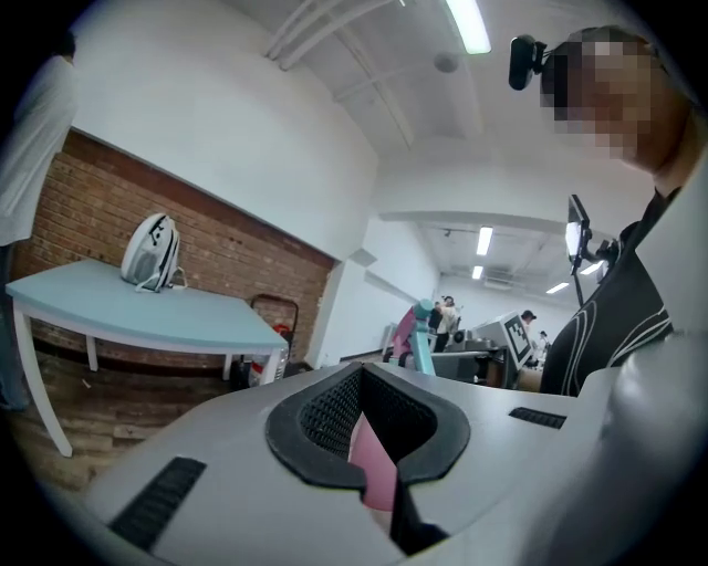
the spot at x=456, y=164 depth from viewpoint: 1500 millimeters
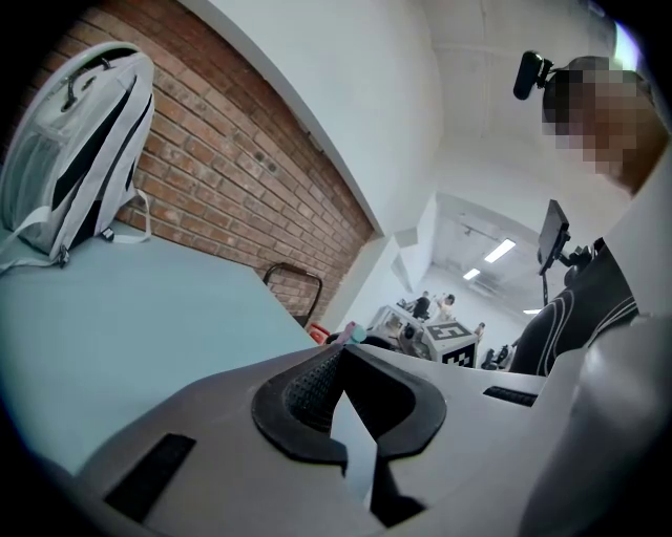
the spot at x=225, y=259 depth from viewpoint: 615 millimeters
